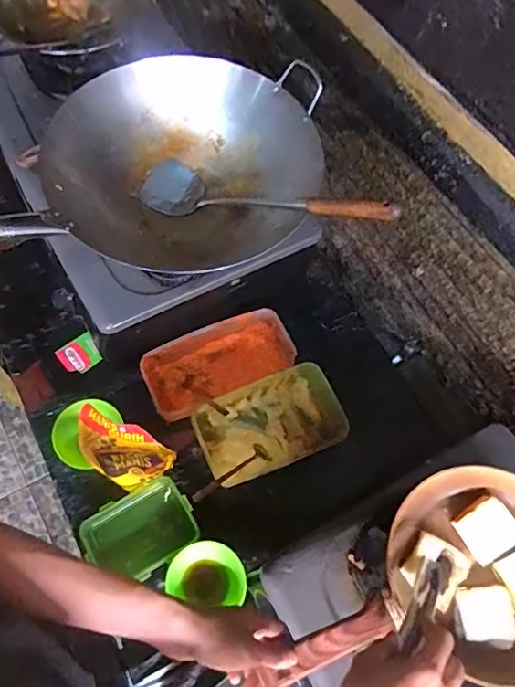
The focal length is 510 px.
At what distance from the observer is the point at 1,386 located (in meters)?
1.460

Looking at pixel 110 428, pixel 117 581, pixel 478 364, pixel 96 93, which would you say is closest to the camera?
pixel 117 581

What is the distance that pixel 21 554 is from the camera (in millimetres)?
416

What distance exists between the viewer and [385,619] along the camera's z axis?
1.802 feet

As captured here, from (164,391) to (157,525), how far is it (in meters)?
0.226

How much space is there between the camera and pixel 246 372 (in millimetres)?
918

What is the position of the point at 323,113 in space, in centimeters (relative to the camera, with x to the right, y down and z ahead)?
(11.3, -40.2, 92.3)

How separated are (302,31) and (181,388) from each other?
0.644 m

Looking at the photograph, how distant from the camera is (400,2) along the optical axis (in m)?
0.710

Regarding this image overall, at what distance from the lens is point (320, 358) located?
101.1 centimetres

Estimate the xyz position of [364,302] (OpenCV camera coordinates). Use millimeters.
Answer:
(212, -80, 1048)

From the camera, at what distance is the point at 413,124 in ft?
2.497

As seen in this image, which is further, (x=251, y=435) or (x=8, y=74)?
(x=8, y=74)

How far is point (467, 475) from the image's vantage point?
2.072ft

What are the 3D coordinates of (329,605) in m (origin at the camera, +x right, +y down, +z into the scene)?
(0.087, 0.324, 0.626)

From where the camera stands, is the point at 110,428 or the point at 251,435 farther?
the point at 251,435

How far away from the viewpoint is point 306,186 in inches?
30.48

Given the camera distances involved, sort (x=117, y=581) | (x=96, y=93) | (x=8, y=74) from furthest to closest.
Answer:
(x=8, y=74)
(x=96, y=93)
(x=117, y=581)

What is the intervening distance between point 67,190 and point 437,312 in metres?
0.630

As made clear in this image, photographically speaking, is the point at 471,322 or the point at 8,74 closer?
the point at 471,322

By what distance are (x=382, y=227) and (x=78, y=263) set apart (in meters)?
0.524

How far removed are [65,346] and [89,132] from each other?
35.6 cm

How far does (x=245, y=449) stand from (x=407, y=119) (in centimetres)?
55.7
